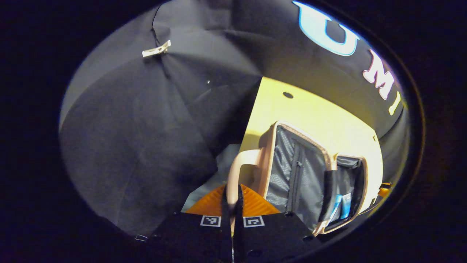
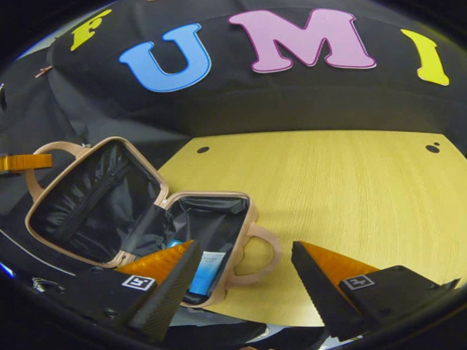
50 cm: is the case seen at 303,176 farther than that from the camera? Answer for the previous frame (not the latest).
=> no
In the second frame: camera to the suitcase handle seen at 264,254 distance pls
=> 31.2 cm
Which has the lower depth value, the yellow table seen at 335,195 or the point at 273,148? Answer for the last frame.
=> the yellow table seen at 335,195
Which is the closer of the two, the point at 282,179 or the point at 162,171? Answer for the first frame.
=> the point at 282,179
